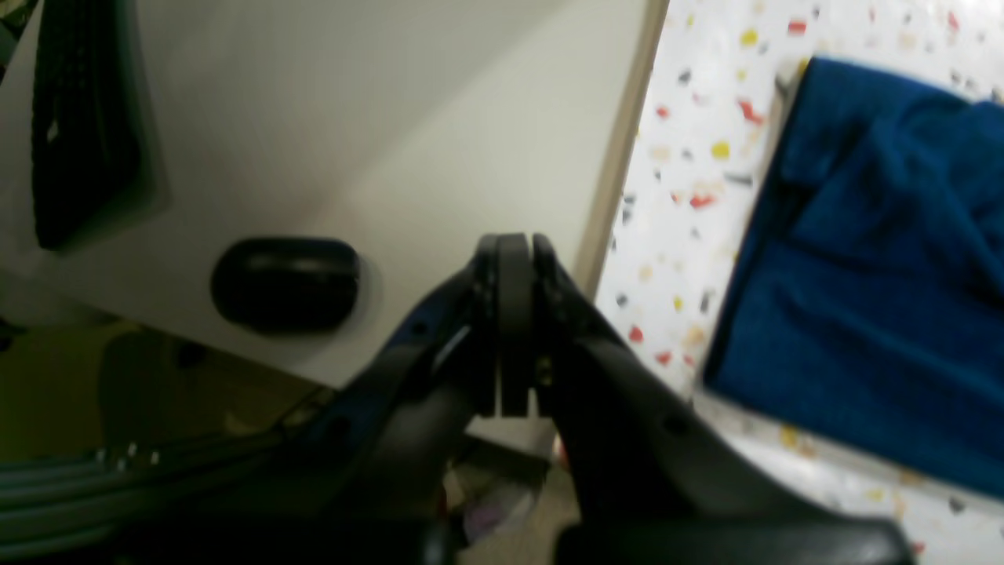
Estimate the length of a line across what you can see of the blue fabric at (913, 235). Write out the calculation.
Physical size ≈ 18.5 cm
Endpoints: (851, 444), (955, 96)
Apparent size = √((955 − 851)² + (444 − 96)²) = 363 px
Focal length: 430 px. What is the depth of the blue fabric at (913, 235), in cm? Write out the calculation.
Depth = focal length × physical size ÷ apparent size = 430 × 18.5 ÷ 363 = 21.9 cm
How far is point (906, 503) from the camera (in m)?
0.197
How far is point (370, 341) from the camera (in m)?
0.286
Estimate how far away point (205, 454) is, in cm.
47.0
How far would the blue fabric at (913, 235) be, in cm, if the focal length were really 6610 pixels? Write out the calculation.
Depth = focal length × physical size ÷ apparent size = 6610 × 18.5 ÷ 363 = 336.9 cm
